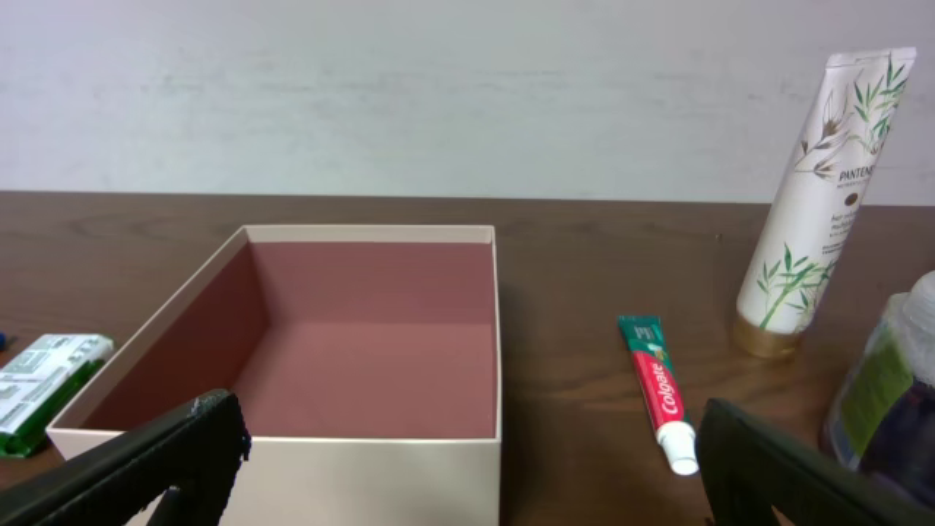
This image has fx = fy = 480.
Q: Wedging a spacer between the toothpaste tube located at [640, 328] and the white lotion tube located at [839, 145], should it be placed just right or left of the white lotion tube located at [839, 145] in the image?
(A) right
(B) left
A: B
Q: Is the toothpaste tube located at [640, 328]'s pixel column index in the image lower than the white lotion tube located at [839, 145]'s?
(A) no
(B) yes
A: B
